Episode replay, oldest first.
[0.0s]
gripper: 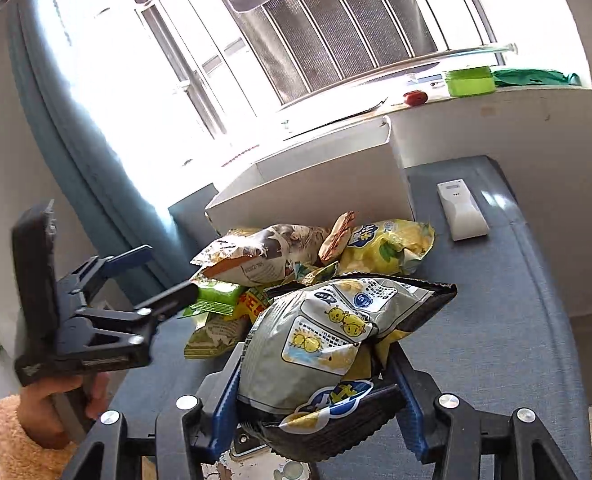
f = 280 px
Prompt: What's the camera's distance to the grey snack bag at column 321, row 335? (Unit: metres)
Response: Approximately 0.082 m.

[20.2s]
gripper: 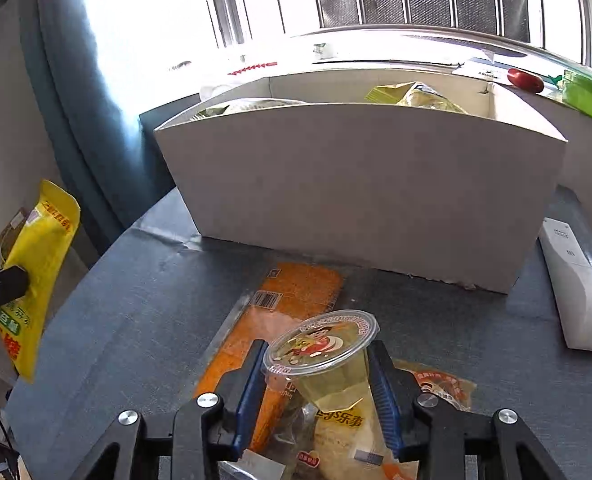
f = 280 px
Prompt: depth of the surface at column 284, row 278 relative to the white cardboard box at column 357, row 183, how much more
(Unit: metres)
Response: Approximately 0.034 m.

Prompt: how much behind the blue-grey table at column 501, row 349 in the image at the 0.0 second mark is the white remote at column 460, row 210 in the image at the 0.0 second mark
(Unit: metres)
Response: Approximately 0.120 m.

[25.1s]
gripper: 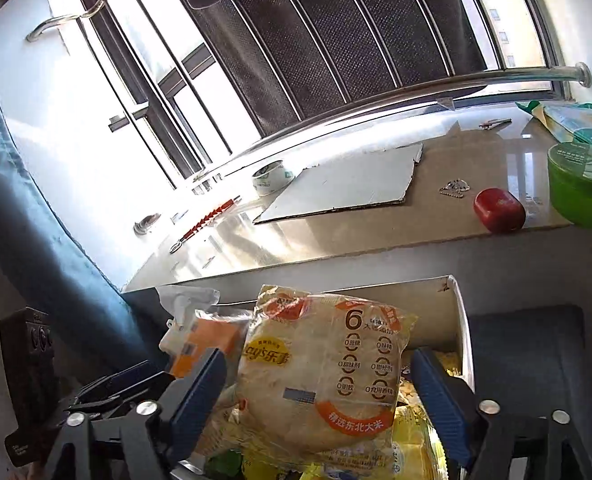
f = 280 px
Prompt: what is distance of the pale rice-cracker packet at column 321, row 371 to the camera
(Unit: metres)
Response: Approximately 0.100 m.

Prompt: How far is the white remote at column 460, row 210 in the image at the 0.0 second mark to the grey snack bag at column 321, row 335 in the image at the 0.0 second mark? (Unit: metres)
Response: Approximately 0.267 m.

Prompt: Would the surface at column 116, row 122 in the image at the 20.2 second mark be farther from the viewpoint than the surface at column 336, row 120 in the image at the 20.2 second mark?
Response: Yes.

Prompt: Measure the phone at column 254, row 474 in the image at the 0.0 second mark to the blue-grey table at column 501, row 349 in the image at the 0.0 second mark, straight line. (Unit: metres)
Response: Approximately 0.210 m.

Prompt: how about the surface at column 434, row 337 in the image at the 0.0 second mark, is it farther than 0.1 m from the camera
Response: Yes.

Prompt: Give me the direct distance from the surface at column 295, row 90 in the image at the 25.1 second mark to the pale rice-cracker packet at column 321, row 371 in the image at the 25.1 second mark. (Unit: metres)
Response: Approximately 0.679 m.

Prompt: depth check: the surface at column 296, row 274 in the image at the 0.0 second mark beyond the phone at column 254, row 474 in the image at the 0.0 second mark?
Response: Yes.

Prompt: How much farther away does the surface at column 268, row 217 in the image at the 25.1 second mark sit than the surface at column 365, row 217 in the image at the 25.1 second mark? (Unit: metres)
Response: Approximately 0.145 m.

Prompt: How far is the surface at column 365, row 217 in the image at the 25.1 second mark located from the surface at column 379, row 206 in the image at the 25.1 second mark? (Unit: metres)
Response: Approximately 0.024 m.

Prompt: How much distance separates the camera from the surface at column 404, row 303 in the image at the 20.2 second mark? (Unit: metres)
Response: Approximately 0.168 m.

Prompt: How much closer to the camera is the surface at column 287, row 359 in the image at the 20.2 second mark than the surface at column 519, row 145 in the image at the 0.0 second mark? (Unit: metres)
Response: 0.287 m.

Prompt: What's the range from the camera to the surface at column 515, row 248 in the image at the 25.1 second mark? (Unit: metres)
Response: Approximately 0.205 m.

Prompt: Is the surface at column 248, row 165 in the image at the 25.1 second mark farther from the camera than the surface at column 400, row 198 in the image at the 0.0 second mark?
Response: Yes.

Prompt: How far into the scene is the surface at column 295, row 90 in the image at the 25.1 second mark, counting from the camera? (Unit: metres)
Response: Approximately 0.625 m.

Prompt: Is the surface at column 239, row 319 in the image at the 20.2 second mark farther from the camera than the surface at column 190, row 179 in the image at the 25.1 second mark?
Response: No.

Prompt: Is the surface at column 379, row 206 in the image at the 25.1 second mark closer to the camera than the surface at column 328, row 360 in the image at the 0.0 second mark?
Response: No.

